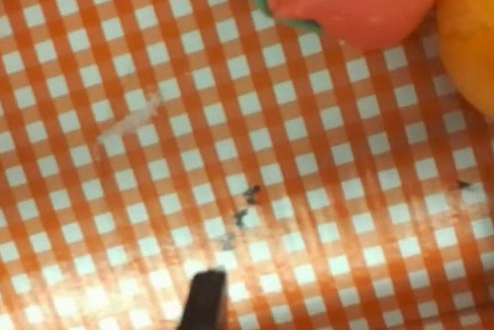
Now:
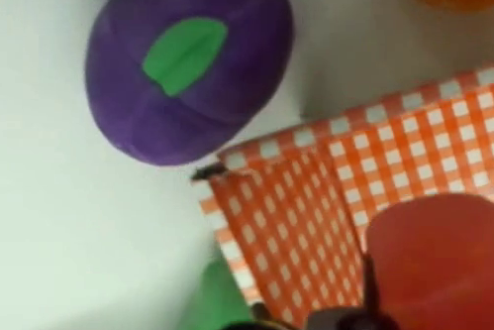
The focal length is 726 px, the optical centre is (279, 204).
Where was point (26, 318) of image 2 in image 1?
out of view
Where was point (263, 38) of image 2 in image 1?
out of view
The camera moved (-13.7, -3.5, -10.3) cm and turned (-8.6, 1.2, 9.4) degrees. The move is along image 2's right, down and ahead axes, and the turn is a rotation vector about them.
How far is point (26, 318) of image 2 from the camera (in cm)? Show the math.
Same point in image 1: out of view, so can't triangulate
Depth by eye ≈ 35.7 cm
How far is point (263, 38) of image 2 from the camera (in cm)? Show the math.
Same point in image 1: out of view, so can't triangulate
Depth by eye ≈ 24.4 cm
